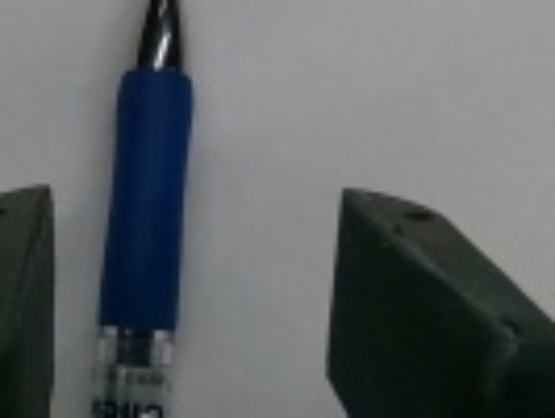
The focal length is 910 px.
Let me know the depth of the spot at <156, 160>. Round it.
The spot at <156, 160> sits 13 cm from the camera.
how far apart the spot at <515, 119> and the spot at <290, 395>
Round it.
The actual distance between the spot at <515, 119> and the spot at <290, 395> is close to 6 cm.
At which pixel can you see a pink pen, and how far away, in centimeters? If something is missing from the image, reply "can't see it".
can't see it
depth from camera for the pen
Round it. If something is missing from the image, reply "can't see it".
The z-distance from the camera to the pen is 13 cm.
